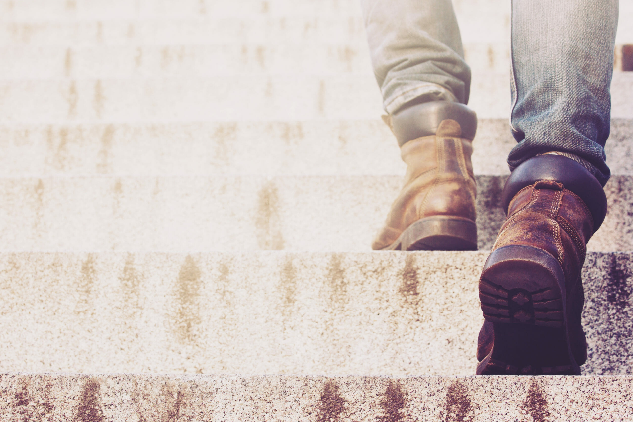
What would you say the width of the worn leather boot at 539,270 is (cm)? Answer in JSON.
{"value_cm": 10.3}
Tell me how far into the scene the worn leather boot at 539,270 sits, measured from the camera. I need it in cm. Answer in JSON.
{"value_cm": 79.9}
